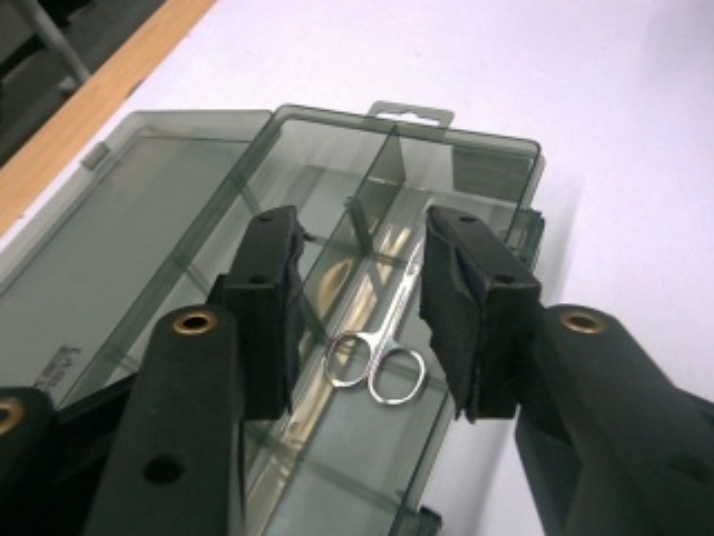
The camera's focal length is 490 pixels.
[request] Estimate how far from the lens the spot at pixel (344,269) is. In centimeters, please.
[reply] The depth is 21.7 cm.
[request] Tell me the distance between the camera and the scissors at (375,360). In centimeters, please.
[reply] 20.3 cm, roughly.
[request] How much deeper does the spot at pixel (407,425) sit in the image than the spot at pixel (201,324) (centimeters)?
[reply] The gap is 11.1 cm.
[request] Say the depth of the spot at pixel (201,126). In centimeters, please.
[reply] 29.0 cm, roughly.
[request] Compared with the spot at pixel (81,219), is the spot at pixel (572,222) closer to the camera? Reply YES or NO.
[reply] YES
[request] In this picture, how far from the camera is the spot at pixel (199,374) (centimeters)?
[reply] 6.5 cm from the camera.
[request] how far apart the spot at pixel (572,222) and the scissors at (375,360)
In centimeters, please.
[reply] That's roughly 11.0 cm.
